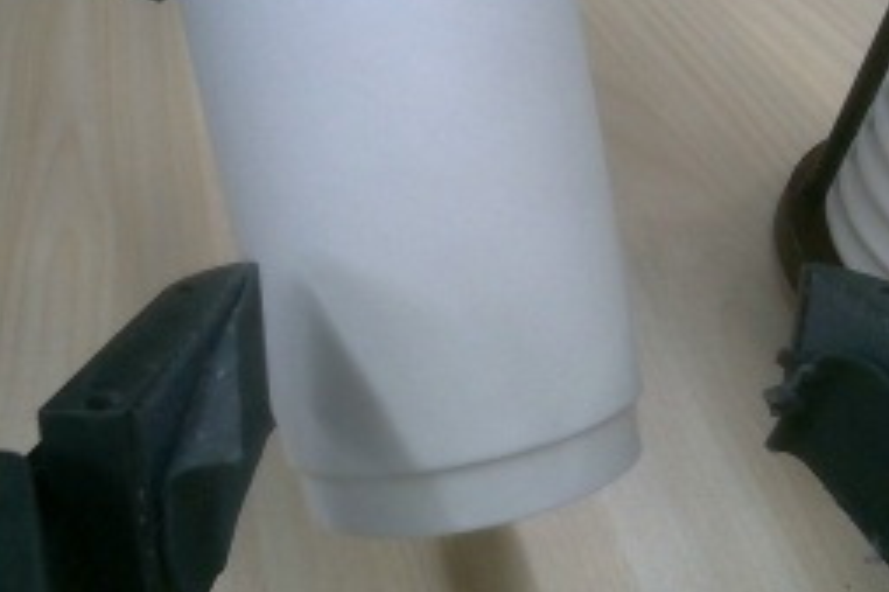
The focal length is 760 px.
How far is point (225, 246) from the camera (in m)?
0.234
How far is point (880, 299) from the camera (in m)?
0.078
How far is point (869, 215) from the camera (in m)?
0.202
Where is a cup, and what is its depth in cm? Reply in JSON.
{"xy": [418, 148], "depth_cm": 9.8}
